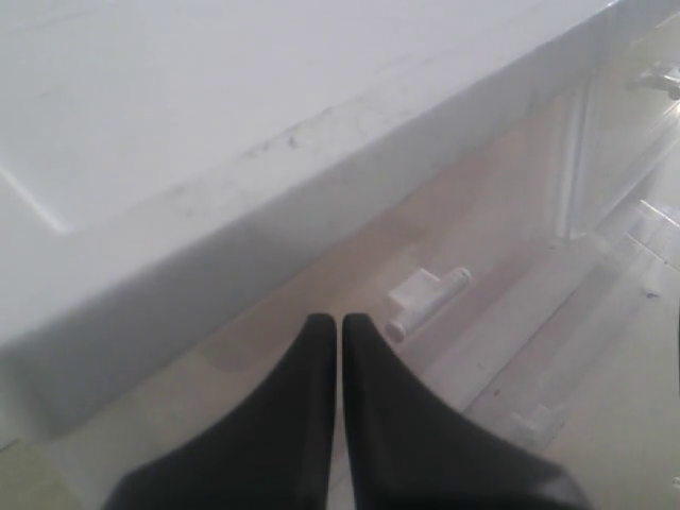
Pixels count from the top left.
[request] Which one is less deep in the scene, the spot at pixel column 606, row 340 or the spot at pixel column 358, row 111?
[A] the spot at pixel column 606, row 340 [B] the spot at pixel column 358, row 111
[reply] B
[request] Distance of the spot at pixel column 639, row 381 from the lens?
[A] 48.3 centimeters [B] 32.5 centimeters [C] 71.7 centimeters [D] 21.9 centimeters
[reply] B
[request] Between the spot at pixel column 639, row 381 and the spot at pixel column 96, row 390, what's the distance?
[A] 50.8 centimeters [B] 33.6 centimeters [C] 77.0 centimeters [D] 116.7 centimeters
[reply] B
